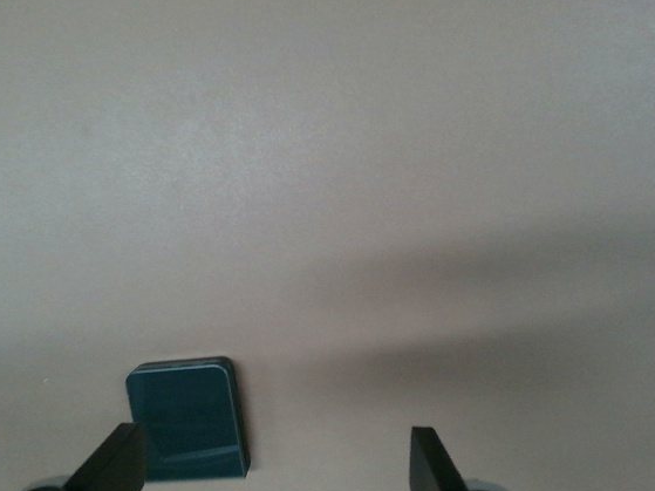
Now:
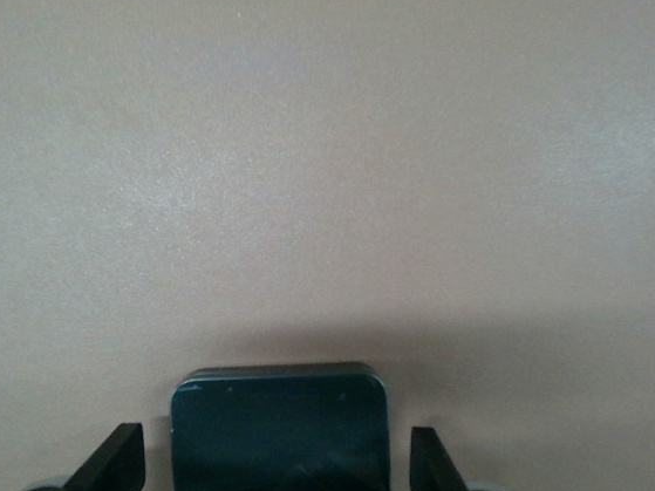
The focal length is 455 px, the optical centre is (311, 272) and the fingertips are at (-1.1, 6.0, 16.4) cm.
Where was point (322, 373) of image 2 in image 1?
[197, 366]
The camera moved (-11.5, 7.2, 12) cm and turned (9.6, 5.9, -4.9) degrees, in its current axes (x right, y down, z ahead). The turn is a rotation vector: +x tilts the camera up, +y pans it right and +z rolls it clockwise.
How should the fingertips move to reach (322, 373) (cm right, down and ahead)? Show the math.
Same point in image 1: (197, 366)
Lens distortion: small
Without the rotation = (197, 366) rotated by (-9.6, -5.9, 4.9) degrees = (127, 441)
Parallax in x = 127 - 322 = -195 px
Pixels from centre = 127 - 311 = -184 px
Depth = (focal length * move right - pixels from centre * move ahead) / parallax = (455 * (-11.5) - (-184) * 12) / (-195) = (-5232.5 - (-2208)) / (-195) = -3024.5 / (-195) = 15.5 cm
Right of the camera = (x - centre x) * depth / focal length = (322 - 311) * 15.5 / 455 = 0.4 cm
Down from the camera = (y - centre y) * depth / focal length = (373 - 272) * 15.5 / 455 = 3.4 cm
From the fingertips = (right, down, depth) - fingertips = (0.4, 3.4, 15.5) - (-1.1, 6.0, 16.4) = (1.5, -2.6, -0.9) cm
Would the fingertips close on that exact spot? no
